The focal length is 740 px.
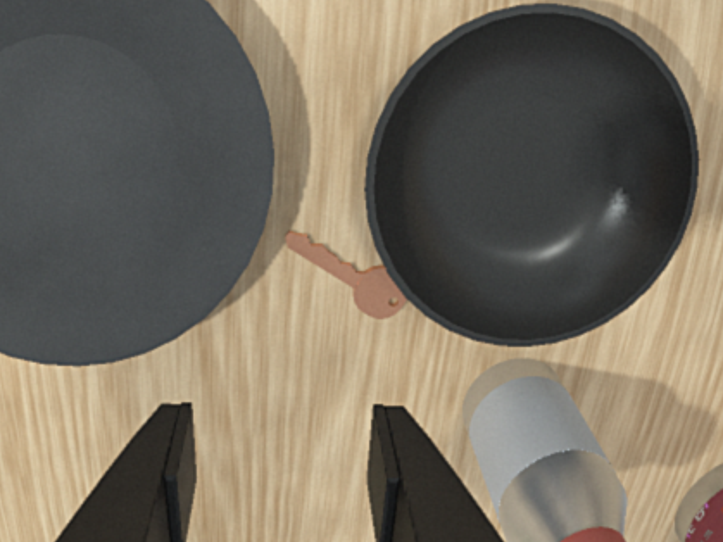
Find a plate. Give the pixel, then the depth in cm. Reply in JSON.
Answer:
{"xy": [62, 151], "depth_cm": 24.8}

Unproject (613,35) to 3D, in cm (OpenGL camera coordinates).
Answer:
(8.5, 7.8, -22.9)

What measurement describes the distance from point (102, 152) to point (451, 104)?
0.408ft

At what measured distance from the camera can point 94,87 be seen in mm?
240

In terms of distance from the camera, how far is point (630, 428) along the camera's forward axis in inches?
12.89

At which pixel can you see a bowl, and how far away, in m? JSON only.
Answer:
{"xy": [532, 175], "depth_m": 0.270}

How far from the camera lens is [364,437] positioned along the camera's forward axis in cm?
31.3

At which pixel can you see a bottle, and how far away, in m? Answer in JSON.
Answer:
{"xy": [551, 485], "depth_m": 0.234}

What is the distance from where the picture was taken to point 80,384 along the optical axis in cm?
28.9

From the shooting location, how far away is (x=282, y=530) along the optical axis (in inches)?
13.00

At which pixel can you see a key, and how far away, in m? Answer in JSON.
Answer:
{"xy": [363, 283], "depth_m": 0.281}

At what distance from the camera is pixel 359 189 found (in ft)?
0.885

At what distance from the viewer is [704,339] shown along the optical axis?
12.29 inches

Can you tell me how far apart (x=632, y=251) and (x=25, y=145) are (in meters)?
0.229

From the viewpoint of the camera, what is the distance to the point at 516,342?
0.874 feet

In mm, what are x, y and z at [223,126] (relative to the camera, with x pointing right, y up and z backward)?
(-46, 49, -242)
